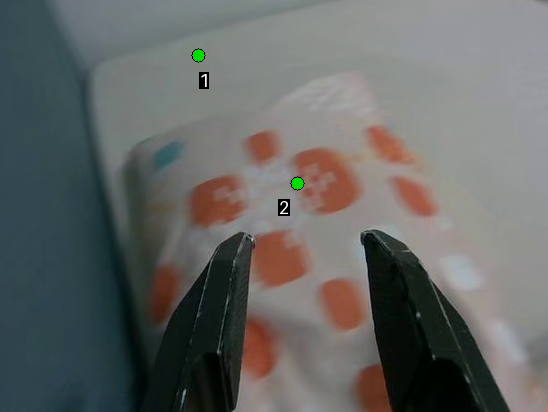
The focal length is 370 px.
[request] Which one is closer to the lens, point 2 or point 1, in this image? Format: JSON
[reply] {"result": "point 2"}
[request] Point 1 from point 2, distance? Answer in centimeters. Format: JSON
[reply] {"result_cm": 54.2}
